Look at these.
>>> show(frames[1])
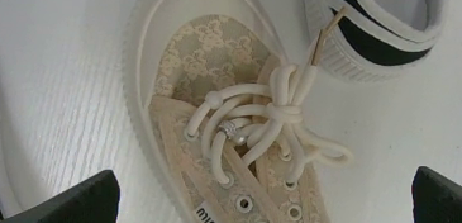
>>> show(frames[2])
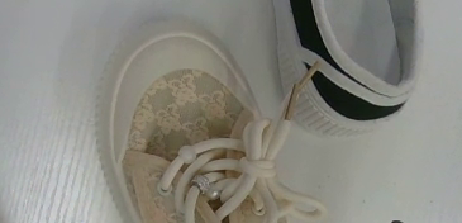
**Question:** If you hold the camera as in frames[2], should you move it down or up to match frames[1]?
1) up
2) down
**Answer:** 2

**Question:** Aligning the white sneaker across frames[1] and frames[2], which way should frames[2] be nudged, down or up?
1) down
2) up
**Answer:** 2

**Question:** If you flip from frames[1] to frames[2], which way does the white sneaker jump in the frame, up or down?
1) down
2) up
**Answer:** 1

